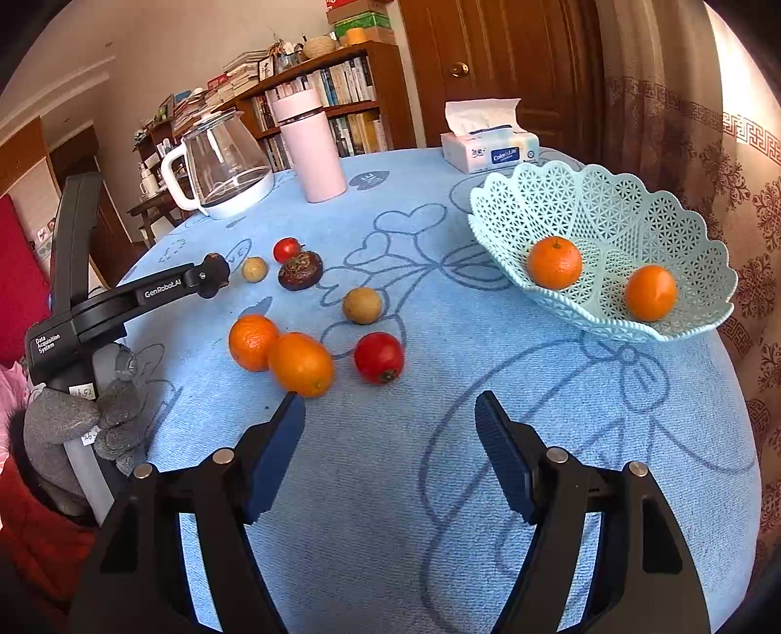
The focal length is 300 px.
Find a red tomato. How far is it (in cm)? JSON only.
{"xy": [378, 355], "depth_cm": 15.9}
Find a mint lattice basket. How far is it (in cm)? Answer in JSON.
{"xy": [622, 227], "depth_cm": 20.6}
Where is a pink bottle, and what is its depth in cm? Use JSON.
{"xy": [299, 113], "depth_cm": 29.9}
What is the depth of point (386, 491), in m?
0.125
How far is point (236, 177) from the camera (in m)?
0.426
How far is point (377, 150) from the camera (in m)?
1.114
